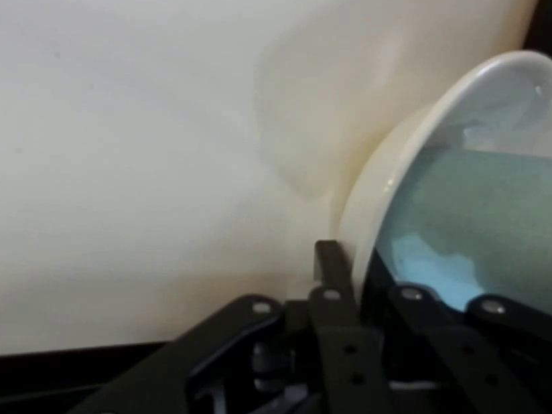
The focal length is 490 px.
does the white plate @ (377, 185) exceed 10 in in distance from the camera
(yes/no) No
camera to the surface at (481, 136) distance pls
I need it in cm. Close to 19.7 cm.
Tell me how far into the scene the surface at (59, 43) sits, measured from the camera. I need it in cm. The depth is 11.0 cm.
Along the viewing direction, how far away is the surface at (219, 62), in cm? Approximately 13.6 cm.
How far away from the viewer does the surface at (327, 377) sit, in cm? Estimated at 9.0 cm.
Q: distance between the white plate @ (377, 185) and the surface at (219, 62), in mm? Estimated: 59 mm.
